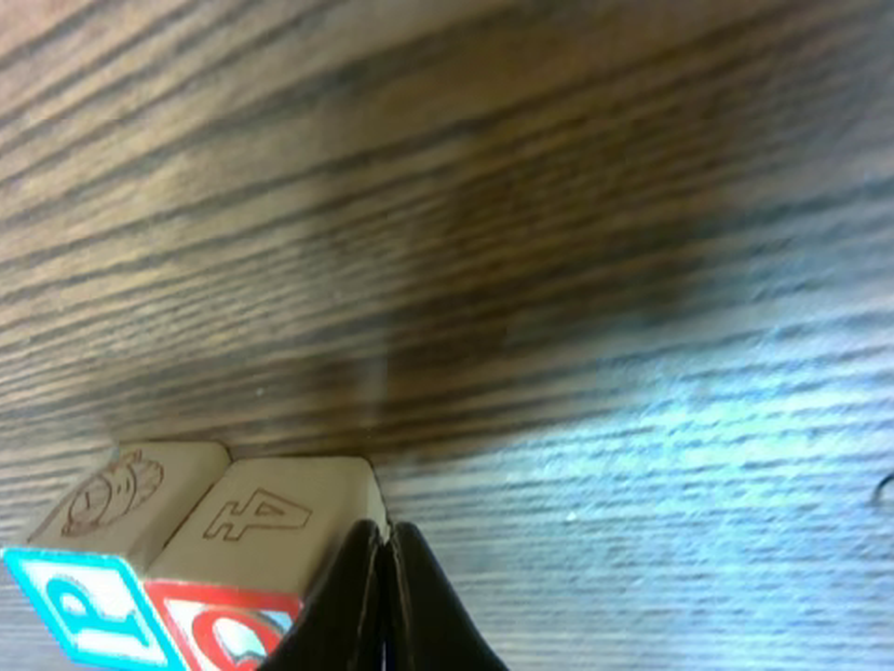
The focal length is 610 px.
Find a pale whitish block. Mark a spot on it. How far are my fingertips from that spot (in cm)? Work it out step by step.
Where the fingertips would meet: at (380, 555), depth: about 9.5 cm
Pale whitish block: at (235, 569), depth: about 9.0 cm
Ahead = object depth - fingertip depth = 9.0 - 9.5 = -0.5 cm
Right of the fingertips: about -2.2 cm
Down from the fingertips: about 0.0 cm
Total distance = sqrt(ahead^2 + right^2 + down^2) = sqrt((-0.5)^2 + (-2.2)^2 + 0.0^2) = 2.3 cm
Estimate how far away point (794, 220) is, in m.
0.071
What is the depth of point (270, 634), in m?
0.088
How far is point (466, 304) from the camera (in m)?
0.089
